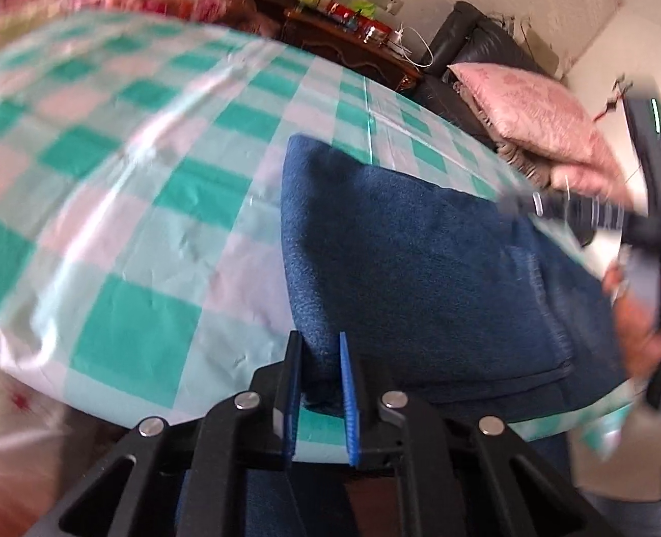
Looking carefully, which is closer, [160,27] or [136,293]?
[136,293]

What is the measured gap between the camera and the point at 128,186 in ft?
0.564

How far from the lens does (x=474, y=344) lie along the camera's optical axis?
205mm

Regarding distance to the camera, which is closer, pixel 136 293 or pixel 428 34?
pixel 136 293

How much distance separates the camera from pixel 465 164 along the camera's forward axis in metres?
0.465

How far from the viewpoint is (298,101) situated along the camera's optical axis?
0.337 meters

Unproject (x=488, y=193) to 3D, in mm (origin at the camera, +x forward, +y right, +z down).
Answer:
(435, 245, -116)

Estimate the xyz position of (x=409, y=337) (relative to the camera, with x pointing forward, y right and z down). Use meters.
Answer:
(0.184, 0.048, 0.042)

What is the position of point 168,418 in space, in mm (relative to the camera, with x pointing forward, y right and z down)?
(117, -73, 68)

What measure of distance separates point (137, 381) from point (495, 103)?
106.4 centimetres

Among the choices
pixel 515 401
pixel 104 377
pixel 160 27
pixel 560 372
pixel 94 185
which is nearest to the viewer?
pixel 104 377

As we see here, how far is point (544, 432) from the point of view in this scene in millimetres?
199

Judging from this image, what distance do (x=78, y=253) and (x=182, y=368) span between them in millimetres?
89

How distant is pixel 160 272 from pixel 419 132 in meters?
0.439

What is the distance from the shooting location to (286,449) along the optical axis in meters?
0.065

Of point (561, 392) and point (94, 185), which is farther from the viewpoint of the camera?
point (561, 392)

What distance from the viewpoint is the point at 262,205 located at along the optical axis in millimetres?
213

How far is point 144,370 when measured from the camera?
0.123 metres

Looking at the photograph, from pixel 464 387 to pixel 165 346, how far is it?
0.179 m

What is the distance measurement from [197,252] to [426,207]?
0.192m

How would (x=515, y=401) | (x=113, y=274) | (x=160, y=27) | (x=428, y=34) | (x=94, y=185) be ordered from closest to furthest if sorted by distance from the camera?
1. (x=113, y=274)
2. (x=94, y=185)
3. (x=515, y=401)
4. (x=160, y=27)
5. (x=428, y=34)

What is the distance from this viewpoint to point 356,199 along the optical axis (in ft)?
0.766
